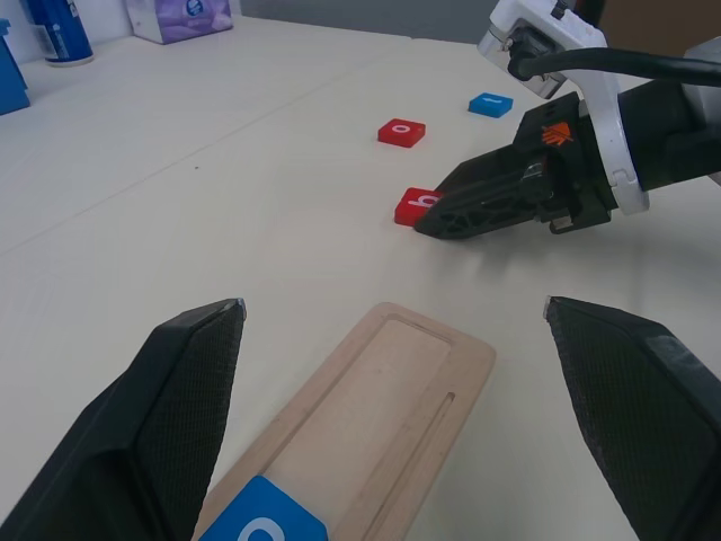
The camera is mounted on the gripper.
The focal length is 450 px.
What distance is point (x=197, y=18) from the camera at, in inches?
24.7 inches
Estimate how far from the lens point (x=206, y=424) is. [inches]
3.1 inches
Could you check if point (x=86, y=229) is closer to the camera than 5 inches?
nope
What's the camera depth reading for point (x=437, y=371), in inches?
7.3 inches
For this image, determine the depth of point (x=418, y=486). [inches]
5.9 inches
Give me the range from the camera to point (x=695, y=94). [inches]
6.9 inches
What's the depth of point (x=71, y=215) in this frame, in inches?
11.3 inches
